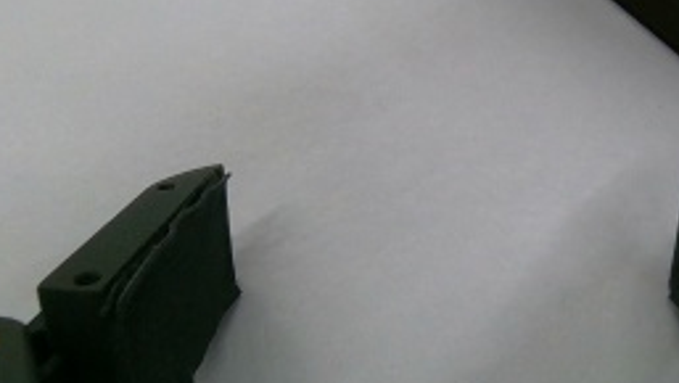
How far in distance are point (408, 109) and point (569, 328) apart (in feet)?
0.18

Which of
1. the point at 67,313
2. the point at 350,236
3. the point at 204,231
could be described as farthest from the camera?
the point at 350,236

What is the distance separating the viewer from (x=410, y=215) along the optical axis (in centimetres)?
11.1

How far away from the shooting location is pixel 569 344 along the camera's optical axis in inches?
3.88

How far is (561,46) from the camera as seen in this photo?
12.6cm

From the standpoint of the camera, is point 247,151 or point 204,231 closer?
point 204,231

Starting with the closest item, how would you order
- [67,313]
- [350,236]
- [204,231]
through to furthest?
1. [67,313]
2. [204,231]
3. [350,236]

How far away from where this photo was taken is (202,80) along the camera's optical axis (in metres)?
0.13

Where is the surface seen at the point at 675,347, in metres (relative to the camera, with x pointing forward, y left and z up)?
(0.088, -0.054, -0.025)

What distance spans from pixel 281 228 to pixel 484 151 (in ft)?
0.14

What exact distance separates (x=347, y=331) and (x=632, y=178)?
6.4 cm

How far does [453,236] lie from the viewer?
109 mm

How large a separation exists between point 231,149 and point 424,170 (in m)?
0.04

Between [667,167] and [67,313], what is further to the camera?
[667,167]

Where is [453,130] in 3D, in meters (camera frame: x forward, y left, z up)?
(0.118, -0.024, 0.013)

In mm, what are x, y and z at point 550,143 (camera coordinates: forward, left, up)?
(115, -44, 10)

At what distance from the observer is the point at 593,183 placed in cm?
11.1

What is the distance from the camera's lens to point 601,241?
4.17 inches

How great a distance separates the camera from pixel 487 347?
100mm

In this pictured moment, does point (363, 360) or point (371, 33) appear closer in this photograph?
point (363, 360)

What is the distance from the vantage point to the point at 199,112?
0.12 meters

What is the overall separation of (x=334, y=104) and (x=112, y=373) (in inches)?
2.88

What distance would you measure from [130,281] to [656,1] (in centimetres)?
11.8
